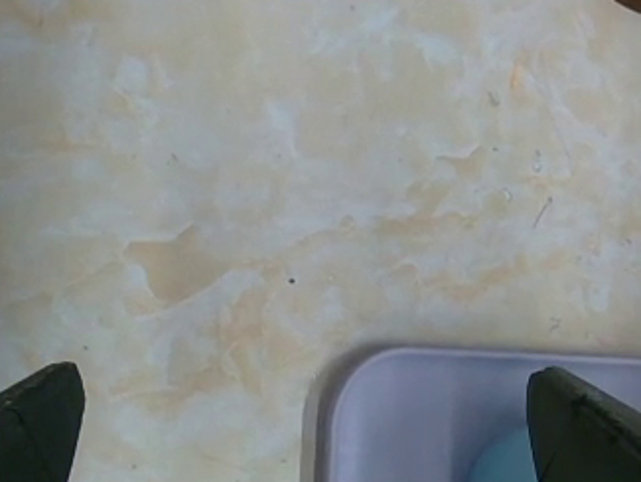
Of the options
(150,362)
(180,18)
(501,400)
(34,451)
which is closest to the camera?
(34,451)

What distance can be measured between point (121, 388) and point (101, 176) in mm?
85

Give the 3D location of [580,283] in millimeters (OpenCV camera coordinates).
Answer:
(131, 22, 391)

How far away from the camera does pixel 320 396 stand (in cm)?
33.2

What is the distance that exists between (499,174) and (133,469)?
8.60 inches

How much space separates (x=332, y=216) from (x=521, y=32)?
0.469ft

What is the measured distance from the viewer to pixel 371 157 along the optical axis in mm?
355

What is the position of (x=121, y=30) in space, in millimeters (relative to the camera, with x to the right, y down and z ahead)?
(-82, -86, 318)

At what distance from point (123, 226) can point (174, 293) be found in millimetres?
34

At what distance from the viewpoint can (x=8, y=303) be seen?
0.949 feet

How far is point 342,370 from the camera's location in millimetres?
338

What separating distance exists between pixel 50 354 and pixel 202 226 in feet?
0.261

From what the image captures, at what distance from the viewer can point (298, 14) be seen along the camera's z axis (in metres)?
0.349

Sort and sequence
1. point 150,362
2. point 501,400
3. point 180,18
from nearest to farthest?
point 150,362
point 180,18
point 501,400

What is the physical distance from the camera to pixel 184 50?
32.7cm

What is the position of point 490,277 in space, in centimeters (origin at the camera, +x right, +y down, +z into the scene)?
(8.1, 1.8, 37.2)

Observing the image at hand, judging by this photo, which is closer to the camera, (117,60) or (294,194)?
(117,60)

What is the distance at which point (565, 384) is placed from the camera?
13.1 cm

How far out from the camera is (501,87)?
386 millimetres

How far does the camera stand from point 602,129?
16.04 inches

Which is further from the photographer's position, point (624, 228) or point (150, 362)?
point (624, 228)

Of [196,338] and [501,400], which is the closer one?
[196,338]

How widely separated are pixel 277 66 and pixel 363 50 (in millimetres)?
44
